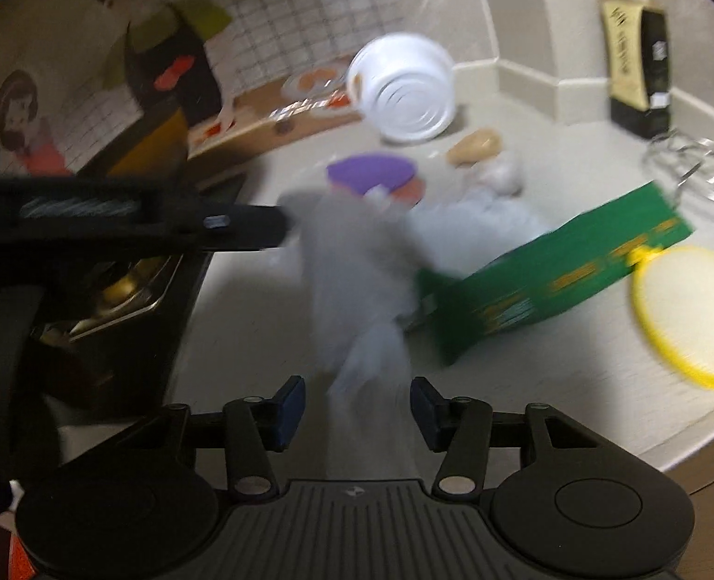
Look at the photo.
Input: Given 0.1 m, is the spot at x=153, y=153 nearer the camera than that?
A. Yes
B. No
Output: B
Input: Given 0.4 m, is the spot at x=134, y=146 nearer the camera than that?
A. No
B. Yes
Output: B
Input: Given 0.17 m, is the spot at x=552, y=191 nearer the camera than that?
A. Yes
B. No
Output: B
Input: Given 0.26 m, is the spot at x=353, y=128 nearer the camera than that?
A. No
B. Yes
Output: A
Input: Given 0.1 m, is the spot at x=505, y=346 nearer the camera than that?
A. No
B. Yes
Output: A
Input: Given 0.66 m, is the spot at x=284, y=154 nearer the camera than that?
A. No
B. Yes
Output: B
